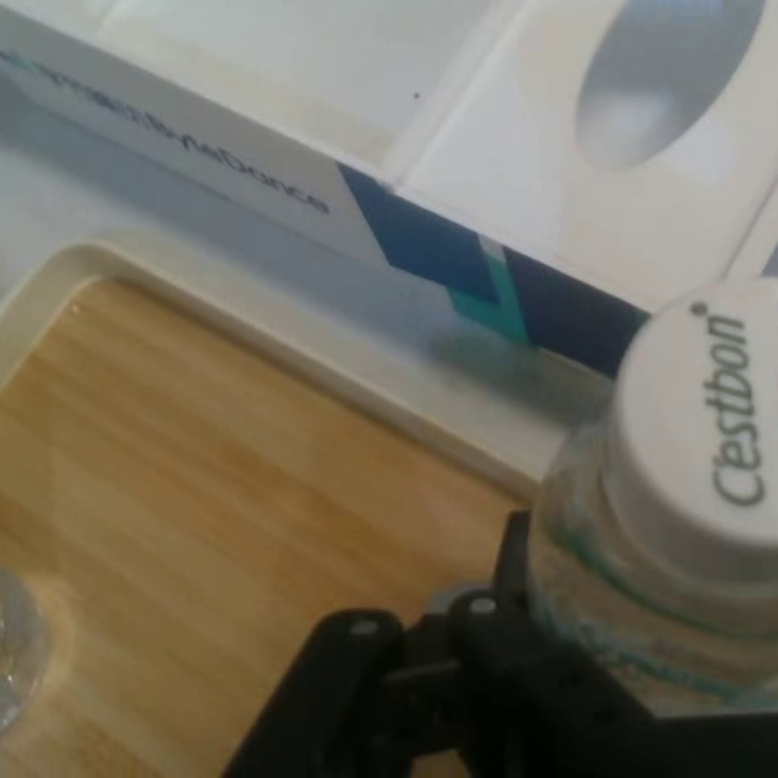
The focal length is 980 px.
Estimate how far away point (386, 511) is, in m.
0.323
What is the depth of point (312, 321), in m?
0.355
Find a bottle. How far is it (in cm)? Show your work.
Location: (8, 628)
Opposite edges: (9, 572), (9, 725)
Span in the image = 725 - 572 = 153 px
Physical span ~ 4.7 cm
Depth = focal length * physical span / span in the image = 980 * 4.7 / 153 = 30.1 cm
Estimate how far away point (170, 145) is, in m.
0.355
